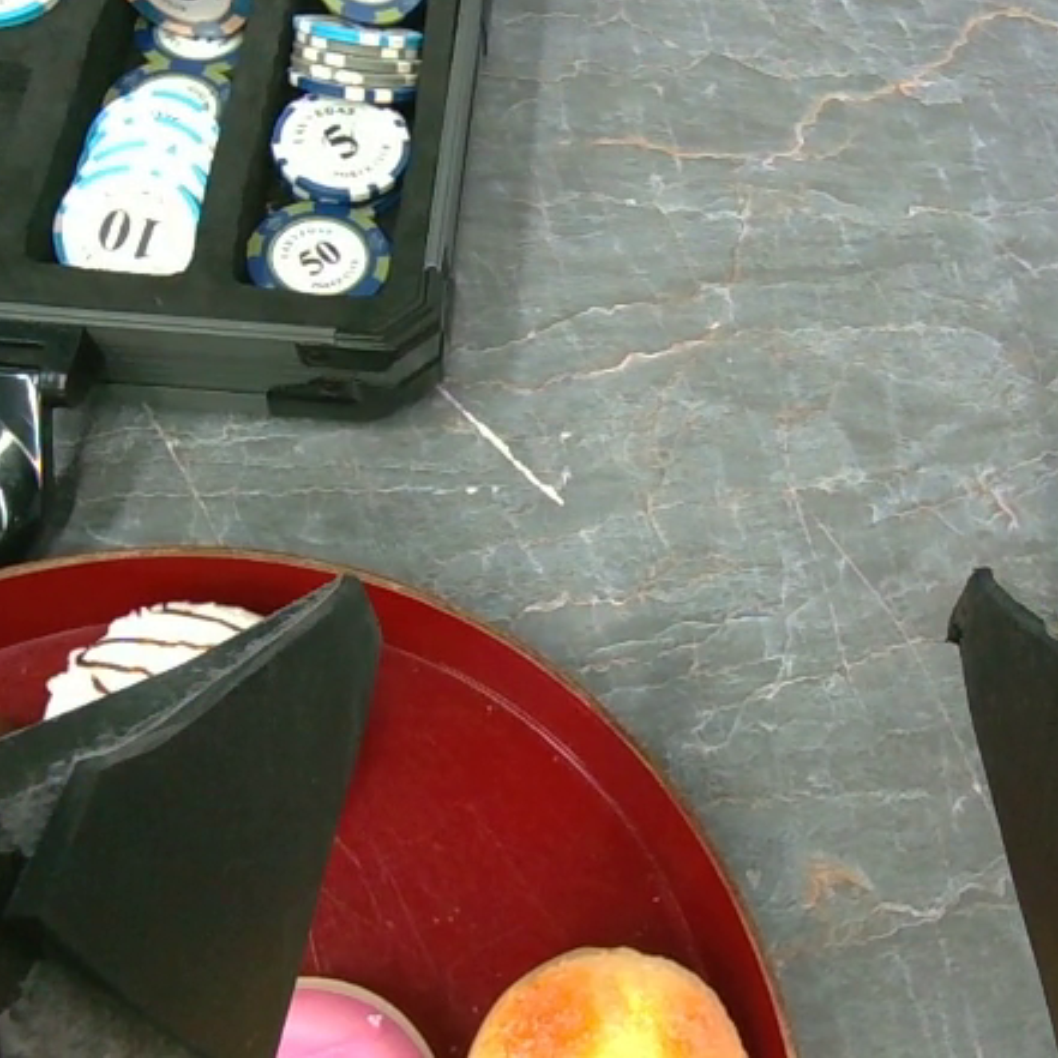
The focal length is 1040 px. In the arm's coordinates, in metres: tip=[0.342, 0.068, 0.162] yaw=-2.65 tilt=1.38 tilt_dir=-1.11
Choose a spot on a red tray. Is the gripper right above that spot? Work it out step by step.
Red tray: pixel (521, 852)
Going straight down, the gripper lands at: (577, 799)
Offset right in the image ≈ -0.014 m
Offset up in the image ≈ -0.013 m
Image right, in the arm's axes = (cos(yaw), sin(yaw)) = (cos(-2.65), sin(-2.65)) = (-0.882, -0.472)
Image up, in the arm's axes = (-sin(yaw), cos(yaw)) = (0.472, -0.882)
Move = offset right × image right + offset up × image up = -0.014 × (-0.882, -0.472) + (-0.013) × (0.472, -0.882) = (0.006, 0.018) m
Goal = tip + move = (0.342, 0.068) + (0.006, 0.018) = (0.348, 0.086) m
Length of the move = √(0.006² + 0.018²) = 0.019 m
Lined up (within 0.02 m)? 0.019 < 0.02, so yes
